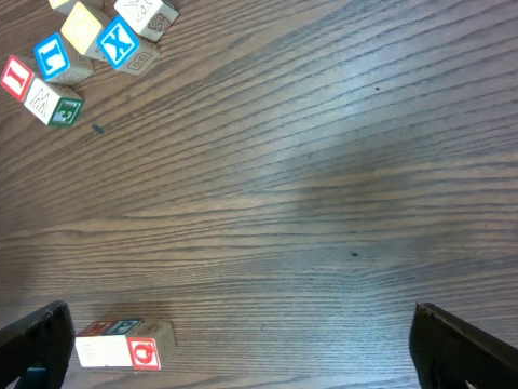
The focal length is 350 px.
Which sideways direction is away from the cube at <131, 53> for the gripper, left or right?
Right.

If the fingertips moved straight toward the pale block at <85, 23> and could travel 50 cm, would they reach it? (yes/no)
Yes.

